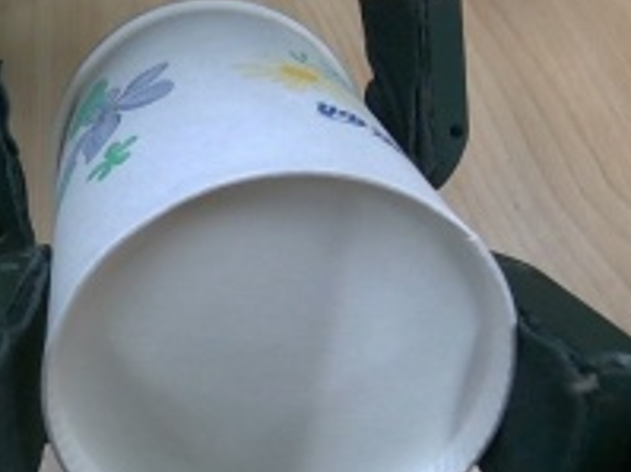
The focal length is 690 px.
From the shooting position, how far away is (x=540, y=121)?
272 mm

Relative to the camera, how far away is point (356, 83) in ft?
0.94

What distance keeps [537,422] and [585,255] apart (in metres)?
0.17

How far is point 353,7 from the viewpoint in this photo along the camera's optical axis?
1.028ft

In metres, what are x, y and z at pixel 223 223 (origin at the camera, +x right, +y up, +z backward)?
(-0.010, 0.001, -0.070)

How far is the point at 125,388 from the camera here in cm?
7.4

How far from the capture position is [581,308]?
87mm

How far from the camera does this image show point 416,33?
14.1 cm

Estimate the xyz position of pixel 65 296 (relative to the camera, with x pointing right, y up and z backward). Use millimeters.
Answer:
(-26, -6, -69)

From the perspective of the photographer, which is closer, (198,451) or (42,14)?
(198,451)

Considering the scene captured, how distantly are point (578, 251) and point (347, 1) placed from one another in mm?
151

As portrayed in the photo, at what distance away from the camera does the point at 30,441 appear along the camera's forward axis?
0.244ft

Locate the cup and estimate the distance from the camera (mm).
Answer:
[267,356], 76 mm

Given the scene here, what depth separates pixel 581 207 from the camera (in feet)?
0.82

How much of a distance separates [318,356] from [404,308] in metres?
0.01

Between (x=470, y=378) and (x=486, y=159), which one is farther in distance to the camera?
(x=486, y=159)

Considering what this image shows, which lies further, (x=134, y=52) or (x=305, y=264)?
(x=134, y=52)

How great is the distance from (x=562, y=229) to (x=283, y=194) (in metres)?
0.19
